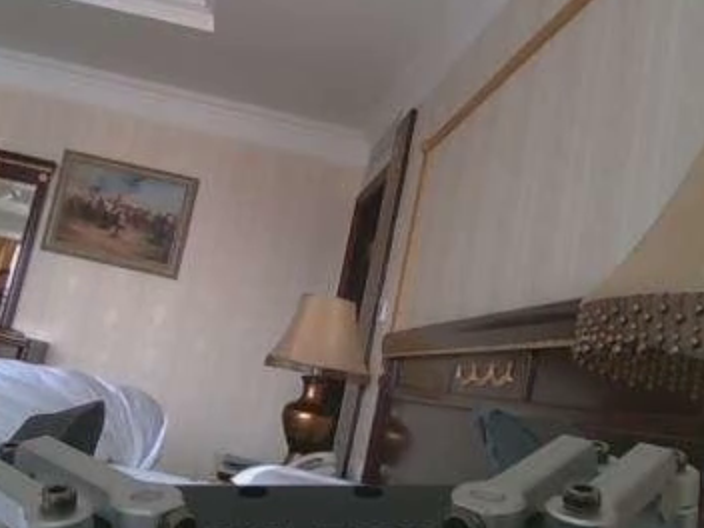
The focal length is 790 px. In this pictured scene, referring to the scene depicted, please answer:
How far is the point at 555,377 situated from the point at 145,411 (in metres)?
1.335

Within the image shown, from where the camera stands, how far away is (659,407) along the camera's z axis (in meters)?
1.164

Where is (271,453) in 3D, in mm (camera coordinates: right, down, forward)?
(-445, 1022, 4258)

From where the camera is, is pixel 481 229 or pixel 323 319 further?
pixel 323 319

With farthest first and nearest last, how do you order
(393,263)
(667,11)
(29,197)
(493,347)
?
(29,197) → (393,263) → (493,347) → (667,11)

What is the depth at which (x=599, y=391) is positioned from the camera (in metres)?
1.324

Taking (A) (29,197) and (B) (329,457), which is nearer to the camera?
(B) (329,457)

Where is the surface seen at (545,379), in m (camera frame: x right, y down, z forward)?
(0.354, 0.213, 1.520)

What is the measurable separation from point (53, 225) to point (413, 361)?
259.2cm

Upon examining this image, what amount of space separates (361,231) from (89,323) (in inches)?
62.36

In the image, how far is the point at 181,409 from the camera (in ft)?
13.796

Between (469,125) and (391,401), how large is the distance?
93.3cm

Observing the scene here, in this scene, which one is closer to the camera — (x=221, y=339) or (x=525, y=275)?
(x=525, y=275)

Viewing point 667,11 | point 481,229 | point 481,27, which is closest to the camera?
point 667,11

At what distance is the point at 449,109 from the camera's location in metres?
2.896

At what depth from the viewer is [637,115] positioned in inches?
58.19

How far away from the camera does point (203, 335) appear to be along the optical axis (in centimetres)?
428.3

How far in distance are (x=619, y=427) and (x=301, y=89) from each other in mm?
3164

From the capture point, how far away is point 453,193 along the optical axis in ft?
8.544

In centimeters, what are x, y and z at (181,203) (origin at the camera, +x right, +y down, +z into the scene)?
(-96.8, -34.7, 434.4)

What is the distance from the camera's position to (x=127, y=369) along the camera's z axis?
13.703 feet

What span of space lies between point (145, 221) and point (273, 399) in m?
1.219

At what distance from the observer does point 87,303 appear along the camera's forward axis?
4.180 metres
